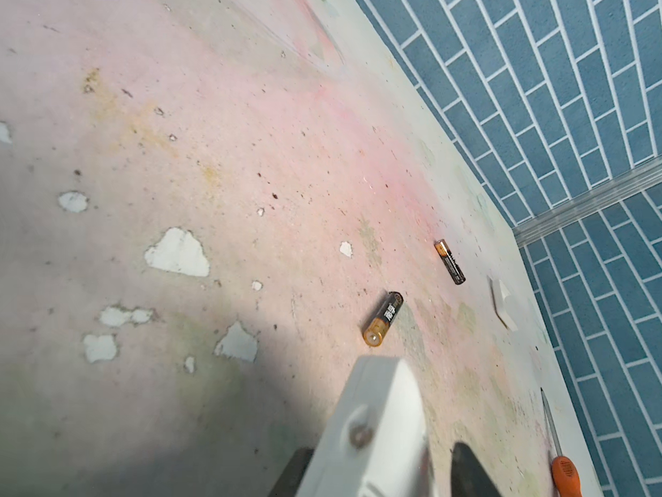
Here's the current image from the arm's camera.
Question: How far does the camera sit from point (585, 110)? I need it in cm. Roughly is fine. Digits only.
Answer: 58

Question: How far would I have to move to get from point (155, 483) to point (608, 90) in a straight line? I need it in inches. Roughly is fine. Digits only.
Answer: 30

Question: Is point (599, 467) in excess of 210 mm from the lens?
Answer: Yep

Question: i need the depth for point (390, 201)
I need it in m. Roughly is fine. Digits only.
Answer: 0.29

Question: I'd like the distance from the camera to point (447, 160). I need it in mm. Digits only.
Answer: 520

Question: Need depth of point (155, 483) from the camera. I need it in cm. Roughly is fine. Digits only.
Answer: 10

